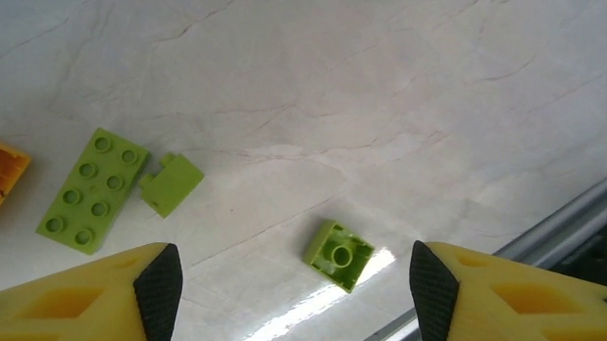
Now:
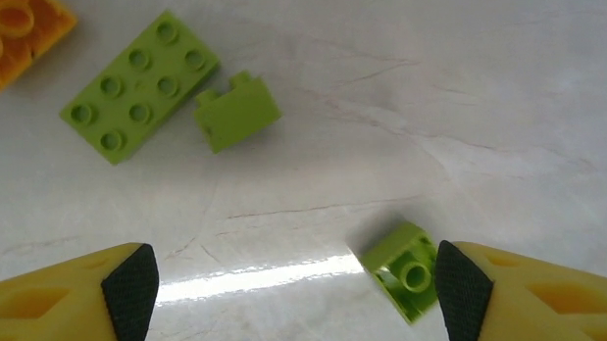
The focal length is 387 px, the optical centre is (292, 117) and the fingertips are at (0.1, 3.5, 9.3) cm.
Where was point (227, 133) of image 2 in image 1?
[169, 201]
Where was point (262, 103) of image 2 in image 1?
[188, 170]
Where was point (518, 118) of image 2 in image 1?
[380, 118]
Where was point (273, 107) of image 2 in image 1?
[197, 171]
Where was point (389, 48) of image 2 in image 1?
[271, 100]
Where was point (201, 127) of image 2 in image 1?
[149, 203]
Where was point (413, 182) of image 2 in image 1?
[321, 189]
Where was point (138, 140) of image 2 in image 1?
[104, 229]
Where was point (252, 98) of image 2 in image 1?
[180, 169]
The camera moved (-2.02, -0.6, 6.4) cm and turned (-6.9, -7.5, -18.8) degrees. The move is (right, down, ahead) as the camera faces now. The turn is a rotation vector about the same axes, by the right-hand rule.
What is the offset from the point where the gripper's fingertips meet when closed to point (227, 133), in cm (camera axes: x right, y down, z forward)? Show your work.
Match in image 1: (169, 201)
Lens distortion: small
Without the rotation = (169, 201) rotated by (6.9, 7.5, 18.8) degrees = (211, 118)
Shift in x = 211 − 227 = -16 px
Pixels from centre = 211 − 292 = -81 px
Depth = (focal length × move right − pixels from centre × move ahead) ÷ shift = (387 × (-2.02) − (-81) × 6.4) ÷ (-16) = (-781.74 − (-518.4)) ÷ (-16) = -263.34 ÷ (-16) = 16.5 cm
Right of the camera = (x − centre x) × depth ÷ focal length = (227 − 292) × 16.5 ÷ 387 = -2.8 cm
Down from the camera = (y − centre y) × depth ÷ focal length = (133 − 117) × 16.5 ÷ 387 = 0.7 cm
Offset = (right, down, depth) − fingertips = (-2.8, 0.7, 16.5) − (0.1, 3.5, 9.3) = (-2.9, -2.8, 7.2) cm
Between the fingers? no
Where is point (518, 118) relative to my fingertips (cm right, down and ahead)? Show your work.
Match in image 1: (380, 118)
Lens distortion: small
Without the rotation = (380, 118) rotated by (6.9, 7.5, 18.8) degrees = (437, 109)
Shift in x = 437 − 518 = -81 px
Pixels from centre = 437 − 292 = 145 px
Depth = (focal length × move right − pixels from centre × move ahead) ÷ shift = (387 × (-2.02) − 145 × 6.4) ÷ (-81) = (-781.74 − 928) ÷ (-81) = -1709.74 ÷ (-81) = 21.1 cm
Right of the camera ≈ 12.5 cm
Down from the camera ≈ 0.0 cm
Offset = (right, down, depth) − fingertips = (12.5, 0.0, 21.1) − (0.1, 3.5, 9.3) = (12.4, -3.5, 11.8) cm
Between the fingers? no
